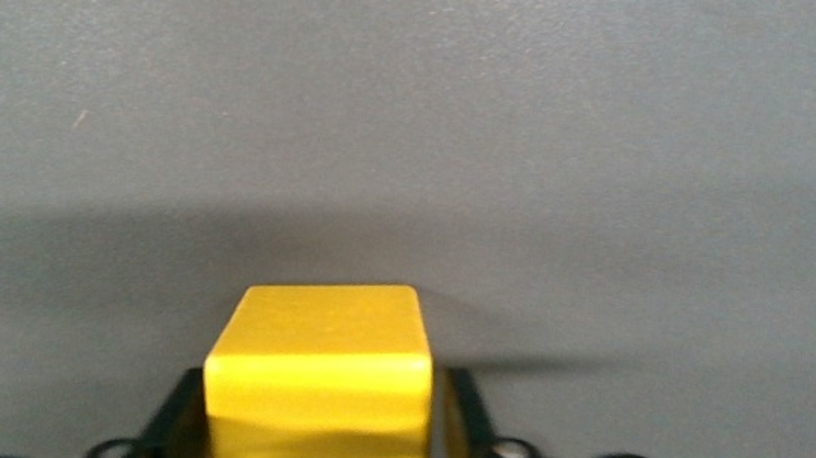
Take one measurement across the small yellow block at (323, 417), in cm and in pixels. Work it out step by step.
Physical span ≈ 4.8 cm
Edge pixels: (207, 417), (429, 417)
Apparent span = 429 - 207 = 222 px
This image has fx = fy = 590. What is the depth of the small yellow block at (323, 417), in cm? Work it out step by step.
Depth = focal length * physical span / apparent span = 590 * 4.8 / 222 = 12.8 cm
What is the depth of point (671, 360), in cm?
17.6
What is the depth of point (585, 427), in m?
0.179
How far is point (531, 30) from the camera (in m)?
0.163
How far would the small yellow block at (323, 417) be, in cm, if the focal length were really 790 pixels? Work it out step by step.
Depth = focal length * physical span / apparent span = 790 * 4.8 / 222 = 17.1 cm
